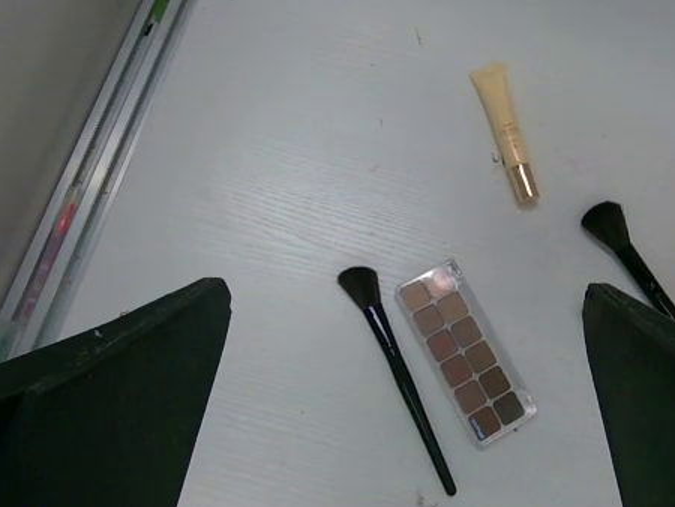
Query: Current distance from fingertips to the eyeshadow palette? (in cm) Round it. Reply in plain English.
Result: About 30 cm straight-line.
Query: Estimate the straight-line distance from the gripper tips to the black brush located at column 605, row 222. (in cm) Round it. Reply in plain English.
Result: roughly 35 cm
